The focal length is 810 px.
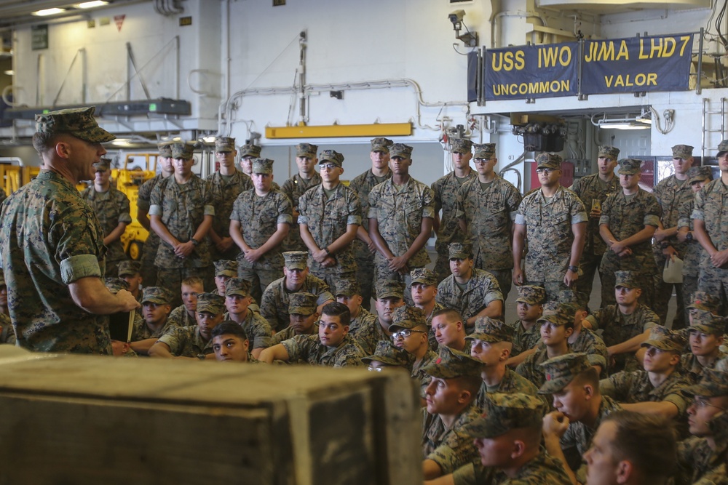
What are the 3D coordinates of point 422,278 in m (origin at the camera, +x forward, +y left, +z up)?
(5.73, -0.42, -0.25)

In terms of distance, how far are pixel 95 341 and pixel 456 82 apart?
410 inches

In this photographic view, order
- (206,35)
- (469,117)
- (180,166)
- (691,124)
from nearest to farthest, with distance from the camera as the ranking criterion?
(180,166), (691,124), (469,117), (206,35)

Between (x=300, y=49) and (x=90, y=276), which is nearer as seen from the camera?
(x=90, y=276)

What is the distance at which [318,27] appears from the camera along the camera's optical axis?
45.4ft

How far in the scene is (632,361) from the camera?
5.26 meters

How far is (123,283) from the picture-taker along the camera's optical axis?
6.06m

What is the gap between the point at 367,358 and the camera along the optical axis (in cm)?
424

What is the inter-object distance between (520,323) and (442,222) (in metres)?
1.59

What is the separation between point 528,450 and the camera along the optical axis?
266 cm

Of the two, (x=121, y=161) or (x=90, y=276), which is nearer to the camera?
(x=90, y=276)

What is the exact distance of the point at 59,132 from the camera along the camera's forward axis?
103 inches

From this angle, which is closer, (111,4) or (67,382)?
(67,382)

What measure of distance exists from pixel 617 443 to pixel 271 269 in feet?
16.4

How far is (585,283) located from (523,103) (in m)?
4.94

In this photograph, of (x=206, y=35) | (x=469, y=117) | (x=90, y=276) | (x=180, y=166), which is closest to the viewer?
(x=90, y=276)

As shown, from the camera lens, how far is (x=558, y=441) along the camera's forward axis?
3094 millimetres

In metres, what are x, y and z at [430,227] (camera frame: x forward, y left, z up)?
(6.71, -0.55, 0.12)

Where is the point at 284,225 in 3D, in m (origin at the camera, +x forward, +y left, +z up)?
(6.92, 0.68, 0.14)

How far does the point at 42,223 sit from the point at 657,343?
3.15 meters

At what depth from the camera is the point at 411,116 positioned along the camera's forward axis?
42.4ft

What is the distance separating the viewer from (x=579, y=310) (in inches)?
198

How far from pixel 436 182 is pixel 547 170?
125 cm
